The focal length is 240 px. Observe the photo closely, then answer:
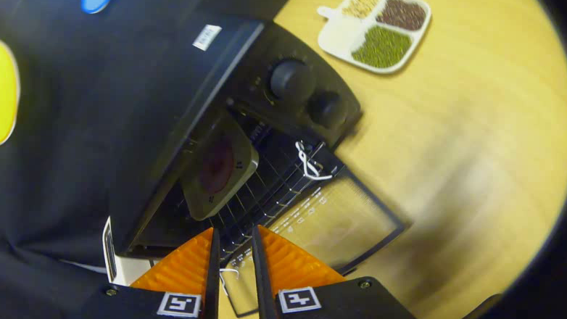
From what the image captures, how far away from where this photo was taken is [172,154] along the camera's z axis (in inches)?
7.33

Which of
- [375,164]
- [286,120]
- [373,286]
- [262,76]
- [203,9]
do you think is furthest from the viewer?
[203,9]

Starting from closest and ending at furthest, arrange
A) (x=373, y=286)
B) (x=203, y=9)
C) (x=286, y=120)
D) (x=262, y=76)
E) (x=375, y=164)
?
(x=373, y=286) → (x=262, y=76) → (x=286, y=120) → (x=375, y=164) → (x=203, y=9)

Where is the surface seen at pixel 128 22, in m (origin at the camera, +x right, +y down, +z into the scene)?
(-0.267, -0.284, 0.278)

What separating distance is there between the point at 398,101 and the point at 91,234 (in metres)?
0.730

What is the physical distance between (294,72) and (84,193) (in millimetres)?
564

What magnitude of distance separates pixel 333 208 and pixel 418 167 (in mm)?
124

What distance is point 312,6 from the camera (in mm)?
385

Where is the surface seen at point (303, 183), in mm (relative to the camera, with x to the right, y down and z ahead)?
(25, 33, 276)

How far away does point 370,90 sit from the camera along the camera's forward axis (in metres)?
0.289

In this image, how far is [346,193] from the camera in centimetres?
29.1

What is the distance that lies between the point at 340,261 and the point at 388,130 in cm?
19.4

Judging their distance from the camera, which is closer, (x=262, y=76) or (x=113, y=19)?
(x=262, y=76)

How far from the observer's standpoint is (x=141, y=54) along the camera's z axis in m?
0.337

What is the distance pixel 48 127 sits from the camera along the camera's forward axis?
0.291 m

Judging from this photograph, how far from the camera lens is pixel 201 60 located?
194mm

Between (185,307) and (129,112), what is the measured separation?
1.572 feet

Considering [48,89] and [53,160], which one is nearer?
[48,89]

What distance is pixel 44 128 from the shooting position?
11.17 inches

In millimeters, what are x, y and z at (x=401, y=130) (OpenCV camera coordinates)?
(147, -35, 256)

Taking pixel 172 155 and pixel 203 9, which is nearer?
pixel 172 155

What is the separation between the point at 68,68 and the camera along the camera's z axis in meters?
0.257

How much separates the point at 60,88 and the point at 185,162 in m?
0.373
